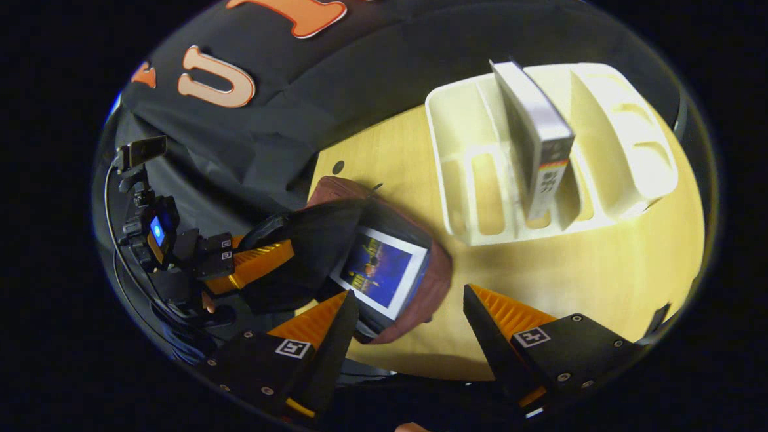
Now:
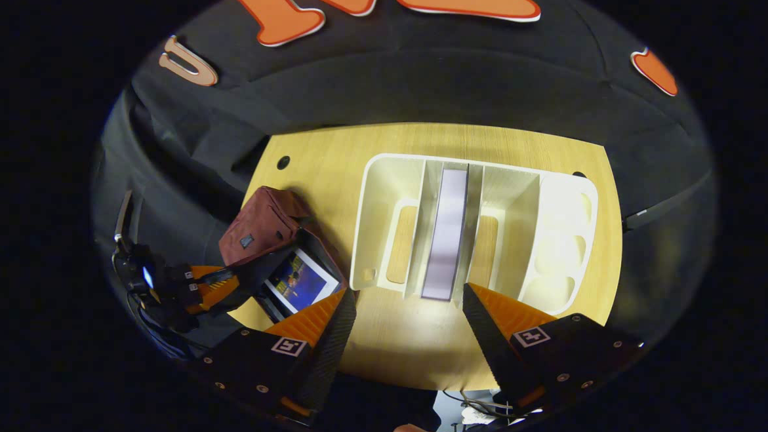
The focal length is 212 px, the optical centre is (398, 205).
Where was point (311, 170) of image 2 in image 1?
[369, 163]
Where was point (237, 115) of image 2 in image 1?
[280, 129]
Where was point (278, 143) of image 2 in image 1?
[327, 155]
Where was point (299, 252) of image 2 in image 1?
[372, 233]
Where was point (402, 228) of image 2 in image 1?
[480, 177]
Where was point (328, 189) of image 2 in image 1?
[391, 169]
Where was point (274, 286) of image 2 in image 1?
[348, 283]
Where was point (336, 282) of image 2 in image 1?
[423, 250]
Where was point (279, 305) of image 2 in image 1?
[356, 306]
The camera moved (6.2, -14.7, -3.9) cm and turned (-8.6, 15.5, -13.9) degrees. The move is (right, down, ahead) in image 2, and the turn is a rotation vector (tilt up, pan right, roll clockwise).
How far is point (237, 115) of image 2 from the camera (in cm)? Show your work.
Same point in image 1: (280, 129)
Lens distortion: too large to triangulate
Estimated depth ~ 45.3 cm
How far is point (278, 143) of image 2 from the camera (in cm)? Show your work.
Same point in image 1: (327, 155)
Lens distortion: too large to triangulate
Estimated depth ~ 64.9 cm
